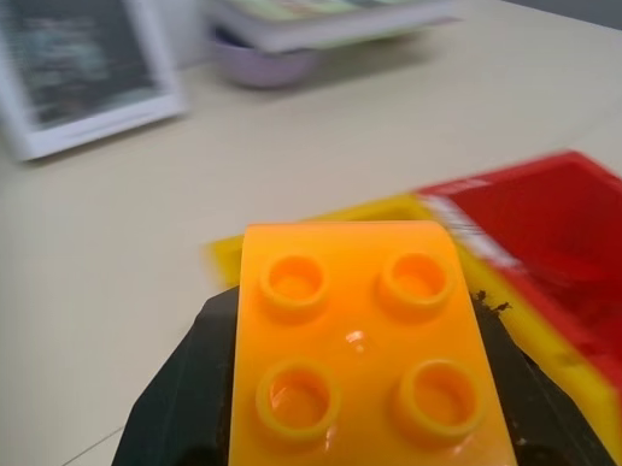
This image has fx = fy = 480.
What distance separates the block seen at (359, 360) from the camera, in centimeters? 6 centimeters.
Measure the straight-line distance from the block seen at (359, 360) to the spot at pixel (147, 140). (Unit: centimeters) 44 centimeters.
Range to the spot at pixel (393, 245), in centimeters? 8 centimeters.
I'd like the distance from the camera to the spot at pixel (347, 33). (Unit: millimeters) 503 millimeters.
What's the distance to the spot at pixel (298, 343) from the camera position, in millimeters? 65 millimeters.
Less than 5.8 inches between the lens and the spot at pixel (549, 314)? No.
